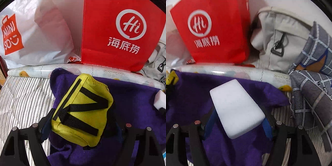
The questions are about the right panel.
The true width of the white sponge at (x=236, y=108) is 47 millimeters.
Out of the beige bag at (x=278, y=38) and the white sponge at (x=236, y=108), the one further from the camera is the beige bag.
